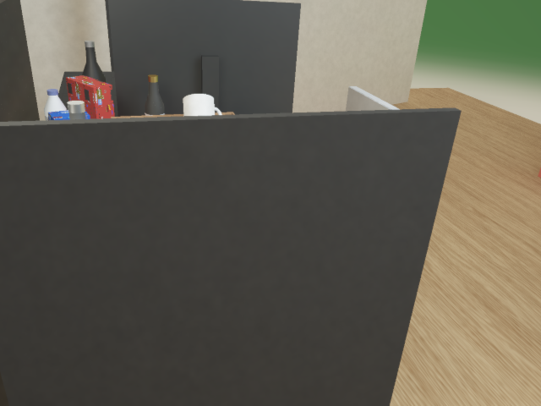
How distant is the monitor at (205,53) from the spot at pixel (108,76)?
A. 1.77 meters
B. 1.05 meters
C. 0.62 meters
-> B
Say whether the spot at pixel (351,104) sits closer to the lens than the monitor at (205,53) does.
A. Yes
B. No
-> B
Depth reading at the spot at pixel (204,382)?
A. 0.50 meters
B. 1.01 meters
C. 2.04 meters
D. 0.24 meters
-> B
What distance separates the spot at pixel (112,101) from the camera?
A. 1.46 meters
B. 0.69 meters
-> A
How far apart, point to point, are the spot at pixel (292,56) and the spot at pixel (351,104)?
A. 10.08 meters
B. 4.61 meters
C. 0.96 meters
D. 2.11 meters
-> C
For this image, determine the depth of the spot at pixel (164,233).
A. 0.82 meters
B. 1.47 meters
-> A
